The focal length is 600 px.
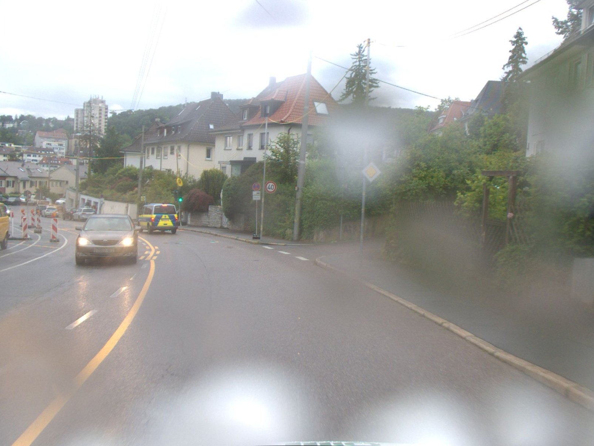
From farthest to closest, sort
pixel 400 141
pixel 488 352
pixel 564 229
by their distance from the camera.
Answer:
pixel 400 141 > pixel 564 229 > pixel 488 352

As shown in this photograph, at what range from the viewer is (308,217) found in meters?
30.7

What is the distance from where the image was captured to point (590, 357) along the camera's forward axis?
6.43 metres

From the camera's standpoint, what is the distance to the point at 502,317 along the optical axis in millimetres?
8937

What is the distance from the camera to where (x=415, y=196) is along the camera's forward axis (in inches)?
786

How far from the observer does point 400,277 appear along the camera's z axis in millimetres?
14373

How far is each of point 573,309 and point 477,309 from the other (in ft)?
4.96

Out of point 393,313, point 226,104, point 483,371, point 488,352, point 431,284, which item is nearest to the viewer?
point 483,371

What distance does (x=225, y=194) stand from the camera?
43.1m

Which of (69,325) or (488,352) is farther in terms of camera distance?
(69,325)

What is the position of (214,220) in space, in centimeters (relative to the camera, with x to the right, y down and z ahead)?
(-669, -15, 4835)

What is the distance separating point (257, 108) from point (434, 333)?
50.9m

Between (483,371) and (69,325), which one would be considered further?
(69,325)

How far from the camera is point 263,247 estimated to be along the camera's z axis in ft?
88.9

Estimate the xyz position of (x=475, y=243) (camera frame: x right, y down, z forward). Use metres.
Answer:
(4.30, 0.47, 14.42)

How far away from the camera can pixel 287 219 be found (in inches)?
1359

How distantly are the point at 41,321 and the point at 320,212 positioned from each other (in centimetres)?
2134

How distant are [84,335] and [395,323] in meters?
4.29

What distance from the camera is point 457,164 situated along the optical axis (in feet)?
68.9

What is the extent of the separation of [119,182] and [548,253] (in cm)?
7354

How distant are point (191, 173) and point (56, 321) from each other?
6225 cm

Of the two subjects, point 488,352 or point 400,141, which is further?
point 400,141

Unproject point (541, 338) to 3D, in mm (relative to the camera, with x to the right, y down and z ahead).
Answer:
(3060, 1371, 7495)
